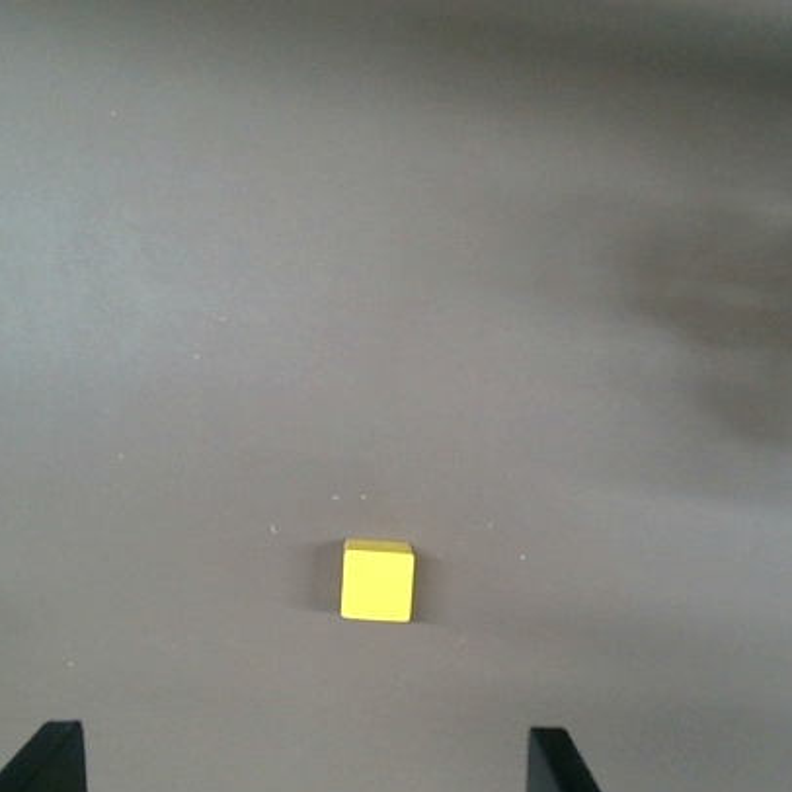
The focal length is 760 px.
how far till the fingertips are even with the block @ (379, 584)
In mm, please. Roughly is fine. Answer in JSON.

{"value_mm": 365}

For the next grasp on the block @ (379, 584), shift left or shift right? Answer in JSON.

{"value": "right"}

